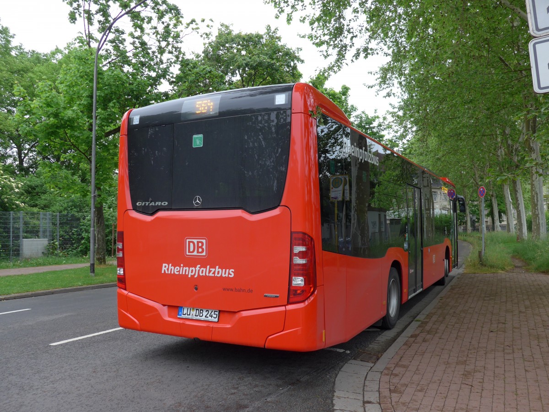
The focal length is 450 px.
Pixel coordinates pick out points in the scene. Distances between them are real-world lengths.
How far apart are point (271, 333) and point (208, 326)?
2.39 ft

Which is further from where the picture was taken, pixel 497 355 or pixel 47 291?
pixel 47 291

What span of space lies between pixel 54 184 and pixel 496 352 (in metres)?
16.7

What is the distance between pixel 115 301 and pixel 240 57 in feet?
59.2

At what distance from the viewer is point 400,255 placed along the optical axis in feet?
25.0

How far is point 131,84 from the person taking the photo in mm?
17125

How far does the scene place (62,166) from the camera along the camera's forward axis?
18.6 meters

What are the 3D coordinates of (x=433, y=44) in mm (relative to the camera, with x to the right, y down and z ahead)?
(3908, -3976, 11141)

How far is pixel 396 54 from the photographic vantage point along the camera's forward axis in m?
13.6

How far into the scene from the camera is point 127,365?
207 inches

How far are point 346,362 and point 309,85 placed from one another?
3.31 metres

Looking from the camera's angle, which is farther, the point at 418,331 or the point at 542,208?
the point at 542,208

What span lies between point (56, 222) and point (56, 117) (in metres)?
8.56

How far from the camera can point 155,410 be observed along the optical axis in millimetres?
3941

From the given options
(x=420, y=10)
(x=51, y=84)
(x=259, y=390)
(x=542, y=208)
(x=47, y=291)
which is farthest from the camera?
(x=542, y=208)

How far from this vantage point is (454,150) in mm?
26078

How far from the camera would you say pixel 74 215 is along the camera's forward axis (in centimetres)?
2409

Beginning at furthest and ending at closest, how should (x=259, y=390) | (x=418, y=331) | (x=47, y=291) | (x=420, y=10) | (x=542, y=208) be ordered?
(x=542, y=208) → (x=47, y=291) → (x=420, y=10) → (x=418, y=331) → (x=259, y=390)

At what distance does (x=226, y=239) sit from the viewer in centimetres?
479

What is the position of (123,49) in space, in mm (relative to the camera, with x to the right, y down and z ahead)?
(-5897, -6111, 17625)

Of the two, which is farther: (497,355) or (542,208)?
(542,208)

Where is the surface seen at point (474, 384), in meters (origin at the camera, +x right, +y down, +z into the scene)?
(2.00, 1.79, 4.52)

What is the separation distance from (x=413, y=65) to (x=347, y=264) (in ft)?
36.2
